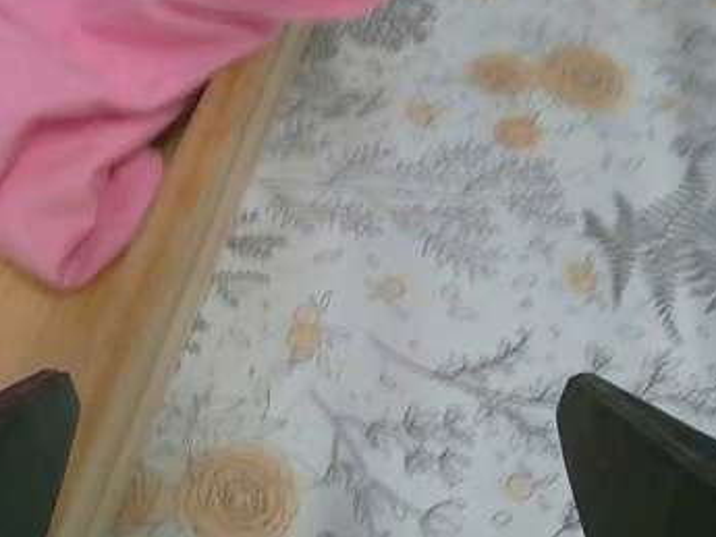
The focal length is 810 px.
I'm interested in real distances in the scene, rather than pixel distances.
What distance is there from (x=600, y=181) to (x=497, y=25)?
109mm

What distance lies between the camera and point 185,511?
263mm

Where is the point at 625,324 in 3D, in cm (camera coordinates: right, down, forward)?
(10.6, 2.2, 32.1)

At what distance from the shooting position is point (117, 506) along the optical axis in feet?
0.842

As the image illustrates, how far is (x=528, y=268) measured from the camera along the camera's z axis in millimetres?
333

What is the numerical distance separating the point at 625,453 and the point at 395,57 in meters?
0.311

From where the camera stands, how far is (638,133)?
38.4cm

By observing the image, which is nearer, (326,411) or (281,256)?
(326,411)

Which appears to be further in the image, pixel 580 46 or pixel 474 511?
pixel 580 46

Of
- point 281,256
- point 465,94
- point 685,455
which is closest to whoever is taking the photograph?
point 685,455

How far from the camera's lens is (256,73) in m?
0.313

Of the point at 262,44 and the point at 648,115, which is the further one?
the point at 648,115

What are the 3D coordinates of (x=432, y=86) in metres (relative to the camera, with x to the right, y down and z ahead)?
(0.036, -0.088, 0.390)

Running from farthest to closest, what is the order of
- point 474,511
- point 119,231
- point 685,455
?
1. point 119,231
2. point 474,511
3. point 685,455

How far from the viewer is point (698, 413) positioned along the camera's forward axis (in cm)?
30.0

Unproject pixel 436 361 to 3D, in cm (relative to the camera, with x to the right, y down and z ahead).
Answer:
(2.9, 3.5, 30.4)

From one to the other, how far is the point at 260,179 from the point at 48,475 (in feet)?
0.742

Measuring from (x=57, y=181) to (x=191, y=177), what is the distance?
5.5 cm

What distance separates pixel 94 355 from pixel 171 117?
11.3 centimetres

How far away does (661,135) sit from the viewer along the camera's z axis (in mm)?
384

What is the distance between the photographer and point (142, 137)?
11.97 inches

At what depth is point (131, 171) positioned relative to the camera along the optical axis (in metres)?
0.307

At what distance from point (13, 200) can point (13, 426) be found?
195 millimetres
